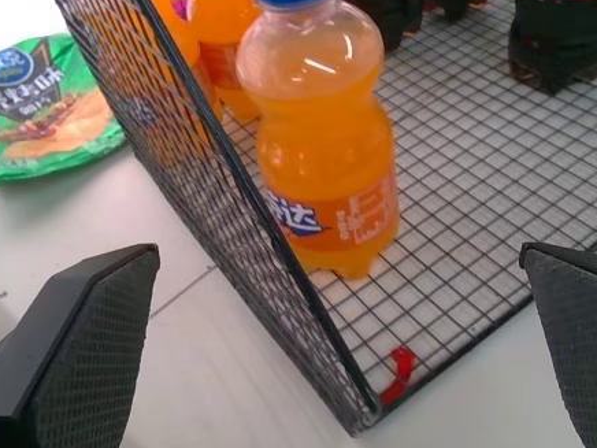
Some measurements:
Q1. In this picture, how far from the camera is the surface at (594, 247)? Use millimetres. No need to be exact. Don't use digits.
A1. Two hundred sixty millimetres.

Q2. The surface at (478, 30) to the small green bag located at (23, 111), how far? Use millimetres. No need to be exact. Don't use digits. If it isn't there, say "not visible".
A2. Three hundred fifty-seven millimetres.

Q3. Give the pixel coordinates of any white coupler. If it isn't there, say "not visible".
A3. not visible

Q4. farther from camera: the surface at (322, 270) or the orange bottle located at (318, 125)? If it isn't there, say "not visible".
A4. The surface at (322, 270).

